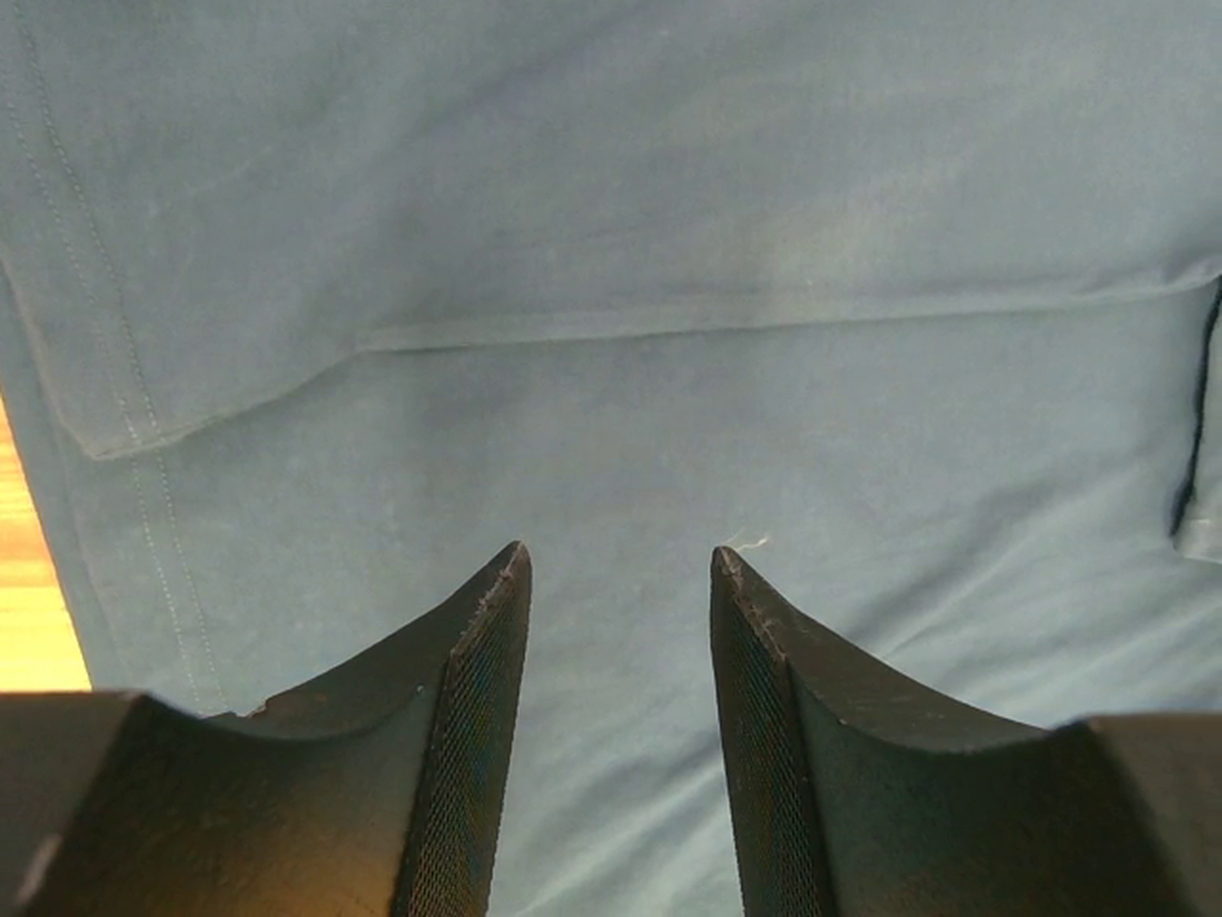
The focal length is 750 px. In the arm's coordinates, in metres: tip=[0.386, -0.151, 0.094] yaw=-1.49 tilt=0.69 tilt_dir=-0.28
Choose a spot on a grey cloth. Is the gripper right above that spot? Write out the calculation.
Grey cloth: pixel (384, 291)
Spot straight below the gripper: (544, 472)
Error right in the image ~ -0.043 m
Error up in the image ~ 0.054 m
Image right, in the arm's axes = (cos(yaw), sin(yaw)) = (cos(-1.49), sin(-1.49)) = (0.081, -0.997)
Image up, in the arm's axes = (-sin(yaw), cos(yaw)) = (0.997, 0.081)
Move = error right * image right + error up * image up = -0.043 * (0.081, -0.997) + 0.054 * (0.997, 0.081) = (0.050, 0.047) m
Target = tip + move = (0.386, -0.151) + (0.050, 0.047) = (0.436, -0.104) m
Distance to move = sqrt(0.050**2 + 0.047**2) = 0.069 m
Lined up (within 0.02 m)? 0.069 >= 0.02, so no
